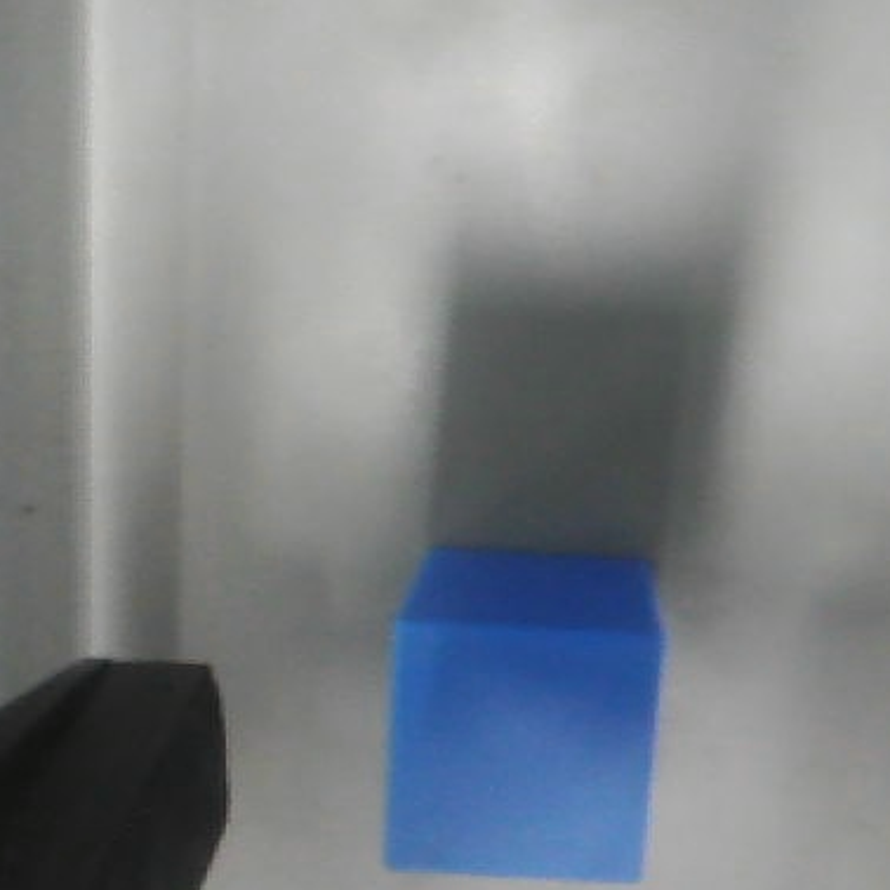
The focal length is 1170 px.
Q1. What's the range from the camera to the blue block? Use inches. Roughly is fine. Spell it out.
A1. six inches

